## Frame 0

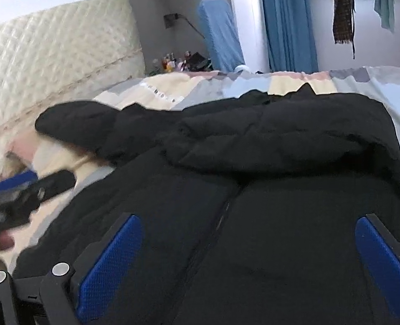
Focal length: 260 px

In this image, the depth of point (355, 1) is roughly 60 inches.
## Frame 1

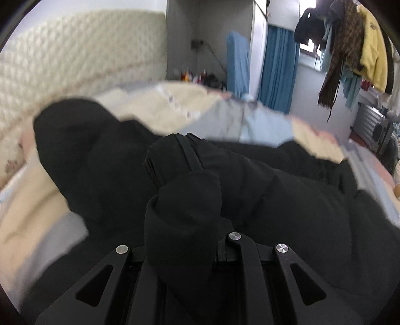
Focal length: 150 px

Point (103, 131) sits 8 inches from the camera.
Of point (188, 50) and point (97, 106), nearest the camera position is point (97, 106).
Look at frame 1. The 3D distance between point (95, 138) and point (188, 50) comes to 43 inches.
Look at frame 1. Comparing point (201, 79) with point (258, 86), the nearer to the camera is point (201, 79).
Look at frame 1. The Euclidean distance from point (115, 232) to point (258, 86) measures 70 inches.
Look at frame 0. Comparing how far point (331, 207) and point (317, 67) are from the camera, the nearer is point (331, 207).
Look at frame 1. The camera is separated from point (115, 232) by 5 inches.
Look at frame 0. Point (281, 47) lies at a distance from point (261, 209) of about 79 inches.
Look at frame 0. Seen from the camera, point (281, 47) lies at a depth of 76 inches.
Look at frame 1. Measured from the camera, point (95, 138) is 7 inches away.
